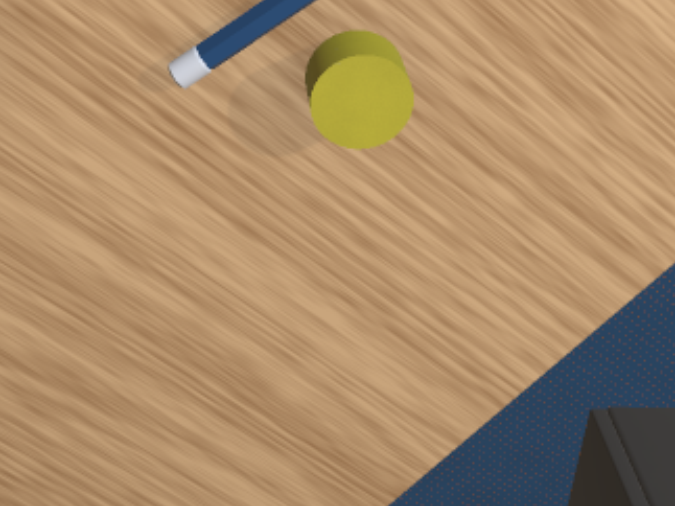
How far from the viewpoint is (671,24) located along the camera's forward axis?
41.6cm

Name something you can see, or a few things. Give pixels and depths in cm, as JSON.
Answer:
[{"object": "cylinder", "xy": [358, 90], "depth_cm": 39.4}]

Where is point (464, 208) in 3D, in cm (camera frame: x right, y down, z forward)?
(4.6, -1.7, 44.7)

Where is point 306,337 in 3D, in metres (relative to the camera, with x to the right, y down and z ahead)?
(-0.013, 0.033, 0.472)

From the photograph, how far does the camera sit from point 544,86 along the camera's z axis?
424 mm

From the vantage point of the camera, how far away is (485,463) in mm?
1668

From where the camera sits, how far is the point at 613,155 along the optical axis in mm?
442

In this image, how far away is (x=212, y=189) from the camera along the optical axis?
43.3 centimetres

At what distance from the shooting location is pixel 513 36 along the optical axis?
0.413 metres

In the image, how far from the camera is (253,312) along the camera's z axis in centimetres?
46.3

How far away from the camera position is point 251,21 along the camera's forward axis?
0.390m
